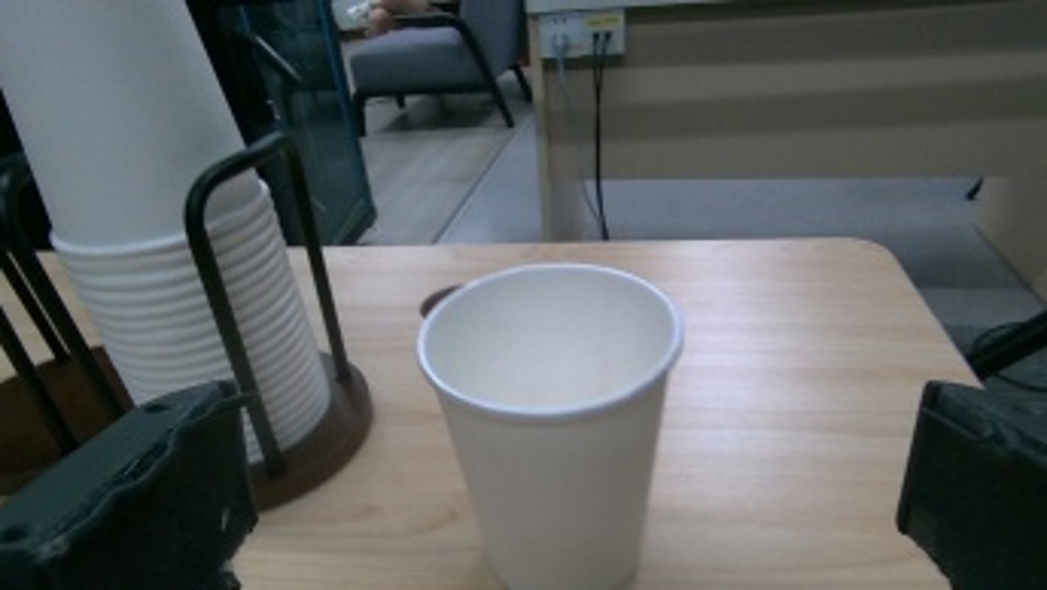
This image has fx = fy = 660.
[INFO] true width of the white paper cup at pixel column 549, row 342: 0.06 metres
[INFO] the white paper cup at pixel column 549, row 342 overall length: 0.11 metres
